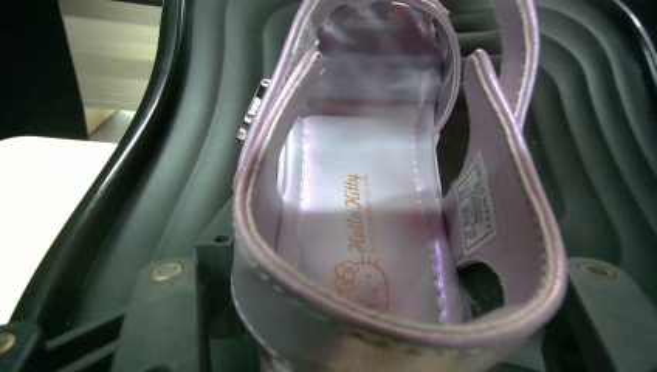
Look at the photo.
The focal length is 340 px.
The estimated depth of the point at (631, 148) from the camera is 0.168 meters.
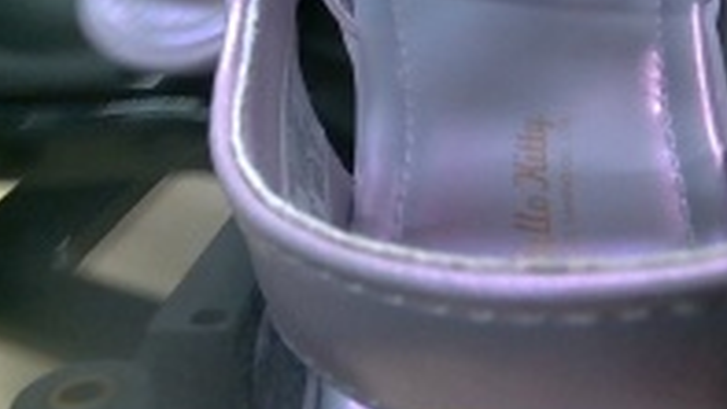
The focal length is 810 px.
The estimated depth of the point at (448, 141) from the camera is 0.129 meters.
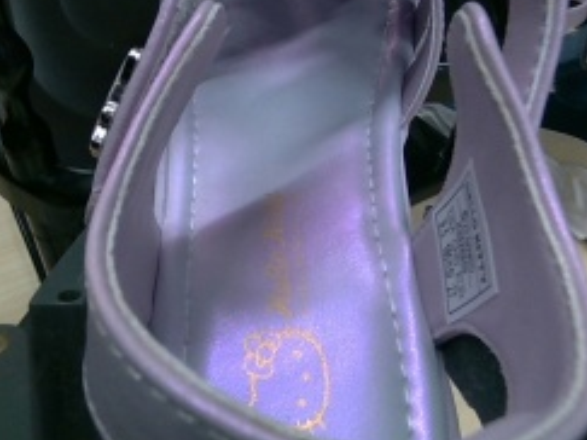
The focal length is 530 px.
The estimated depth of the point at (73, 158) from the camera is 0.173 meters.
